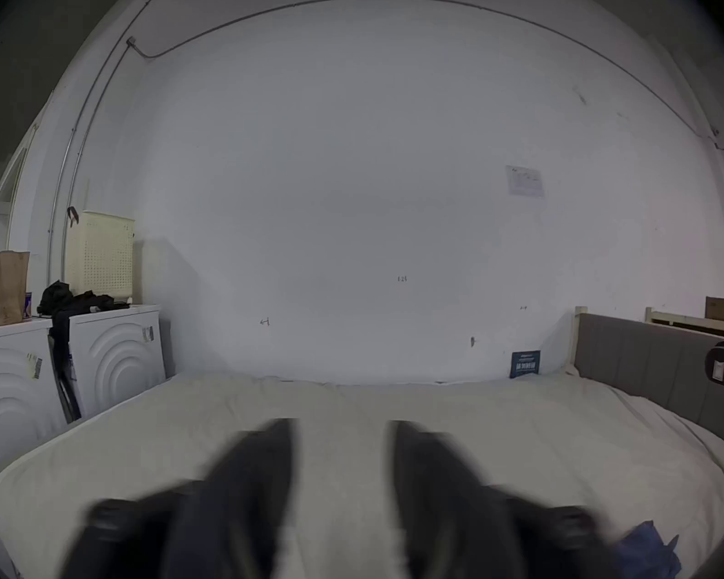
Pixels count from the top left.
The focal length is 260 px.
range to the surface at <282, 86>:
116 cm
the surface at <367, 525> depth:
33 cm
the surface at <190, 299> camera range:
120 cm
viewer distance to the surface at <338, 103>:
115 cm
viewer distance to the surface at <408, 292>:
114 cm
